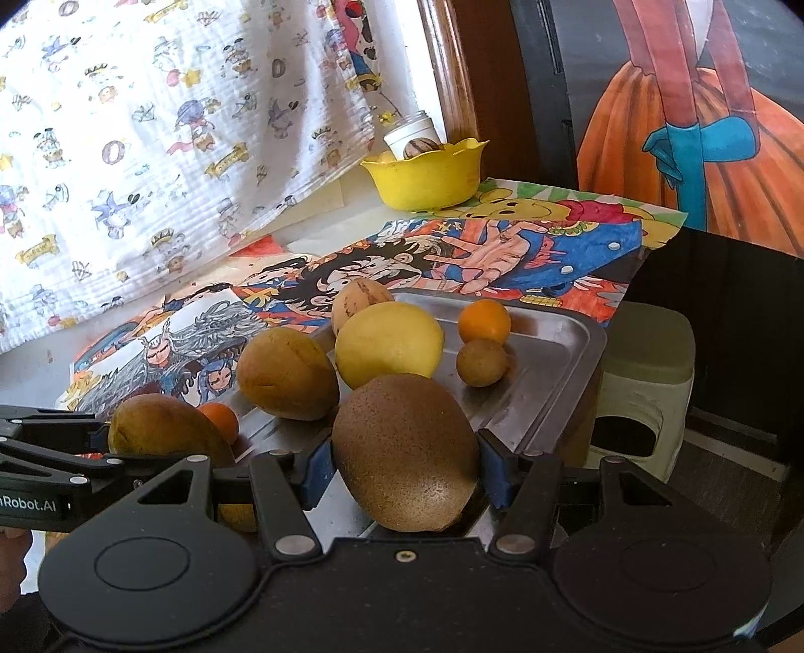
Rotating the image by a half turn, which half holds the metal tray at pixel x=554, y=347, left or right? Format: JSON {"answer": "left"}
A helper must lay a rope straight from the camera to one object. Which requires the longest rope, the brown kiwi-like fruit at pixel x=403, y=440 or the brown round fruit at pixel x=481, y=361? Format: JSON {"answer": "the brown round fruit"}
